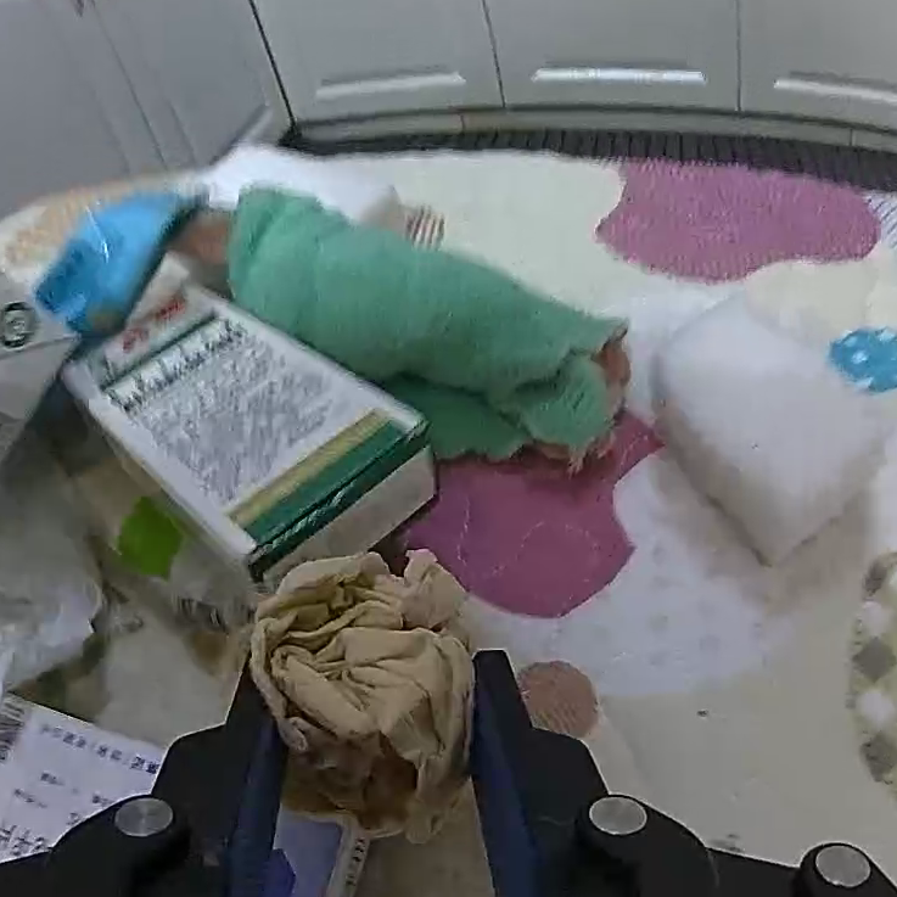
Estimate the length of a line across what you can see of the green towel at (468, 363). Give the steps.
Actual size ≈ 11.1 cm
Edge pixels: (229, 273), (613, 418)
Size in the image = √((613 - 229)² + (418 - 273)²) = 410 px
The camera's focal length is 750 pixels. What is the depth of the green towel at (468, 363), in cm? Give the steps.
Depth = focal length · actual size / size in the image = 750 · 11.1 / 410 = 20.3 cm
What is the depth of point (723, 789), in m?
0.133
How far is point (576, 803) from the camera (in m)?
0.079
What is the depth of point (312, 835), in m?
0.132
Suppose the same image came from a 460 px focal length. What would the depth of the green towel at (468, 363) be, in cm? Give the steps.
Depth = focal length · actual size / size in the image = 460 · 11.1 / 410 = 12.5 cm
